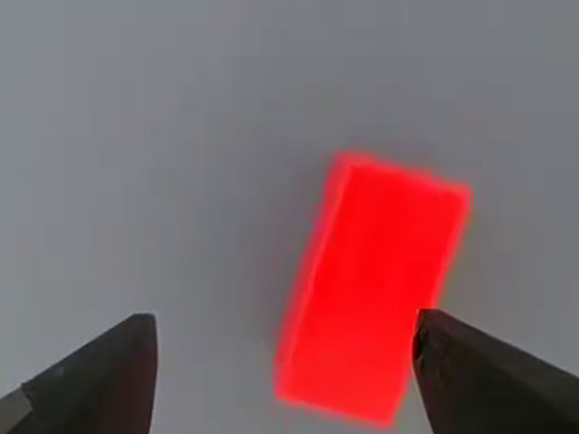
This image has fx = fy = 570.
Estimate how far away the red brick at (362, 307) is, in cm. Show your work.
True size ≈ 6.4 cm
Opposite edges: (330, 412), (406, 168)
Apparent size = sqrt((406 - 330)^2 + (412 - 168)^2) = 256 px
Depth = focal length * true size / apparent size = 570 * 6.4 / 256 = 14.2 cm
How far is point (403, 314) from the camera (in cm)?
13.8
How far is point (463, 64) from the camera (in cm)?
15.3
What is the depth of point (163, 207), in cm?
16.5
